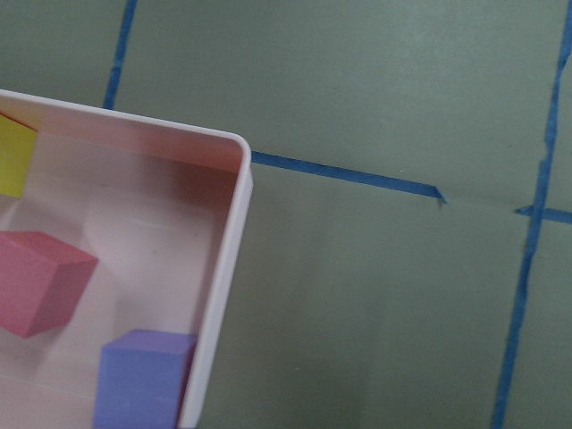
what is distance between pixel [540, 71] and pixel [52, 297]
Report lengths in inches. 18.0 in
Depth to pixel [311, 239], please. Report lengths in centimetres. 36.7 cm
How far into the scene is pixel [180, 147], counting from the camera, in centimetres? 32.6 cm
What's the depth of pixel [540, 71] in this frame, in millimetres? 369 mm
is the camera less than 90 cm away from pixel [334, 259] yes
